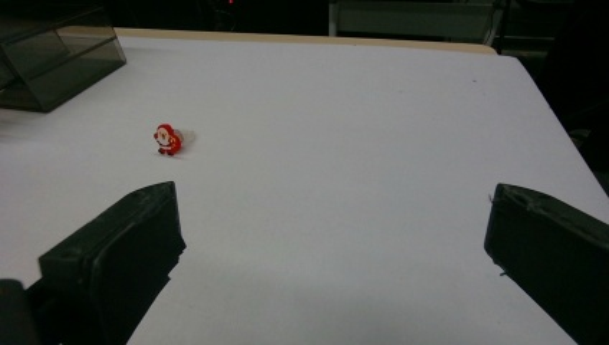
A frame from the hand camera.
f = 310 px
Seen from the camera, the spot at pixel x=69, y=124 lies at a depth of 12.0in.
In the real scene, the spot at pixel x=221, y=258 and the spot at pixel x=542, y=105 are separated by 12.4in, point to point.
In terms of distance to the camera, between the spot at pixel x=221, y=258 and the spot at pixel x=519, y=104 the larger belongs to the spot at pixel x=519, y=104.
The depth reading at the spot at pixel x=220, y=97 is 13.0in.
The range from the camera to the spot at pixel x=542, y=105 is 11.5in.
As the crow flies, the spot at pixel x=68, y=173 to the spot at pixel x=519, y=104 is 15.8in.
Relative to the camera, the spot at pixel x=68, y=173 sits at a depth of 9.7in.
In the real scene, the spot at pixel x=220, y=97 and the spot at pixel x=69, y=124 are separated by 5.8in, point to point.
